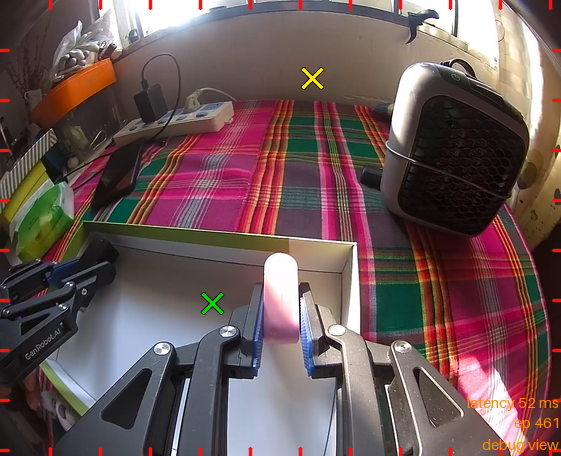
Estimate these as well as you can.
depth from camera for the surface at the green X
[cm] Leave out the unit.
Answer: 13.4
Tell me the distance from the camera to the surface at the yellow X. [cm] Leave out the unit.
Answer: 34.0
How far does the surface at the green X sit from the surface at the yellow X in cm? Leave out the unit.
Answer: 42.6
